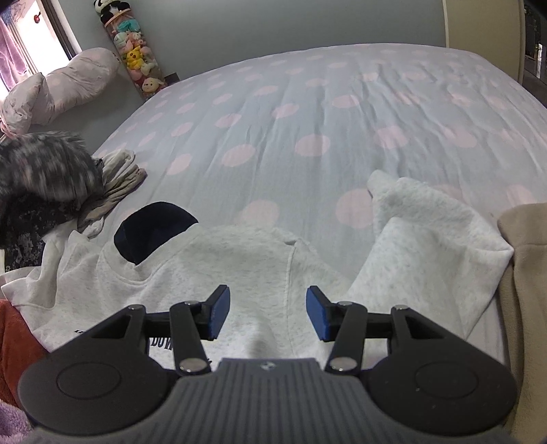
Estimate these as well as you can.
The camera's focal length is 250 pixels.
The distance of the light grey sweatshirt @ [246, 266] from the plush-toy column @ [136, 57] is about 2236 mm.
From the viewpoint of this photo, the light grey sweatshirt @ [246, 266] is 263 mm away.
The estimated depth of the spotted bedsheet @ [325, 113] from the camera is 486 mm.
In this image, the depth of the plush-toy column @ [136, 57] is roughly 1550 mm.
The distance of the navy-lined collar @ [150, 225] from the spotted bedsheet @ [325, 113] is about 408 mm.
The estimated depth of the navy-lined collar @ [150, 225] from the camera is 291 mm.
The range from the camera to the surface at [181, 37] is 1551 mm.
